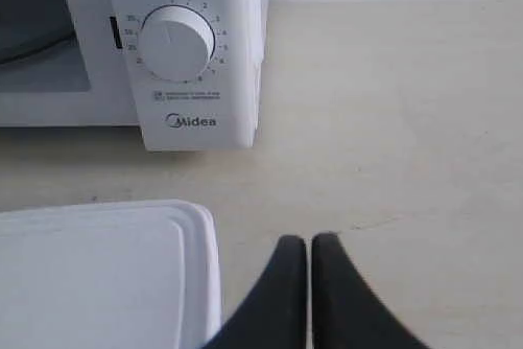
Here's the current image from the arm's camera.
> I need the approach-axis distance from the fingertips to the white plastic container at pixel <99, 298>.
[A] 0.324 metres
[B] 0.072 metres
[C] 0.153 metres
[C]
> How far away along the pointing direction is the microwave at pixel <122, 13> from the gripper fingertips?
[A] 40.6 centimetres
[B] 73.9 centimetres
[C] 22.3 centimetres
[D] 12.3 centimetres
[C]
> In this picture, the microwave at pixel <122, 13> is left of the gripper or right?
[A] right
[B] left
[B]
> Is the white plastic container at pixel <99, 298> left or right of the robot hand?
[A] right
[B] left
[B]
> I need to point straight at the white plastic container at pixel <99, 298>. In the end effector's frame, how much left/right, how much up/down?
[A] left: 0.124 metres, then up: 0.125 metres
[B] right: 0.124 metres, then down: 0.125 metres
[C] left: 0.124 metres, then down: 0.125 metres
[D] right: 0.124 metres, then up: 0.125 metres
[C]
